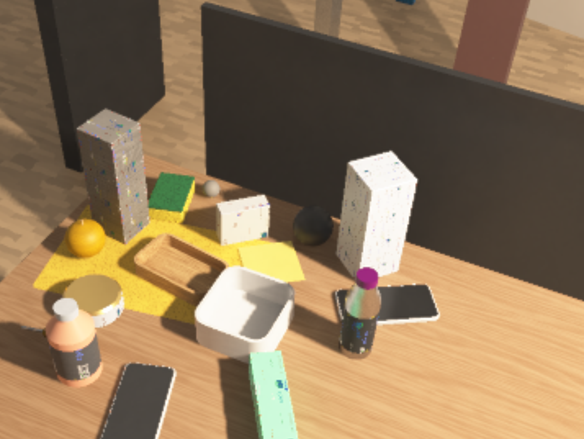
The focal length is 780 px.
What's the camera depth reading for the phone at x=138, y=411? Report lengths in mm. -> About 1027 mm.
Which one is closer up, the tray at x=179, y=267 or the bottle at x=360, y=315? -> The bottle.
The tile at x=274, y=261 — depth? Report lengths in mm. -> About 1264 mm.
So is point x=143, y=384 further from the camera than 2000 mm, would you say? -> No.
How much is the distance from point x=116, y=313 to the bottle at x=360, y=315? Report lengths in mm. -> About 362 mm.
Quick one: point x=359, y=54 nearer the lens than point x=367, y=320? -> No.
